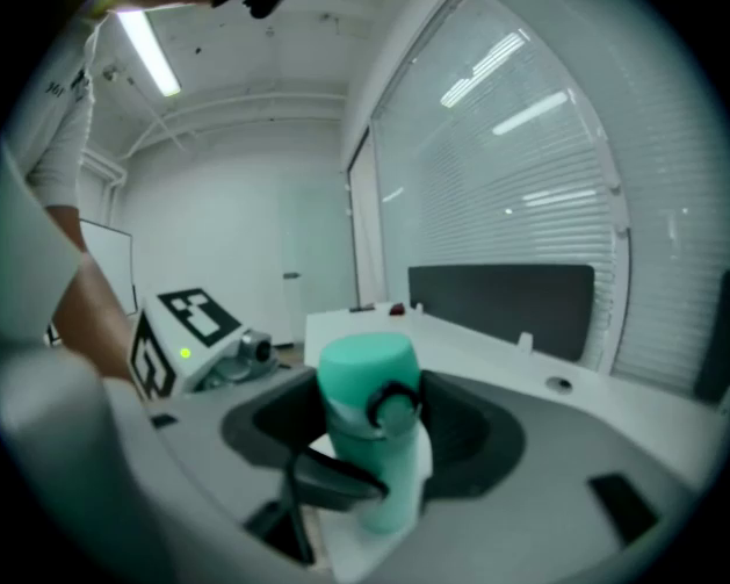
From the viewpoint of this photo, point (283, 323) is 2.37 m away.
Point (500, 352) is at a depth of 0.43 m.
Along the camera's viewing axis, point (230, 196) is 1.90 m out.
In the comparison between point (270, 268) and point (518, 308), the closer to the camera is point (518, 308).
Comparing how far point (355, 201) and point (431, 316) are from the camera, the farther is point (355, 201).
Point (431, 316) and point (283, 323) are 2.17 m apart.
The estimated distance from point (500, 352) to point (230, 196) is 3.12 m.
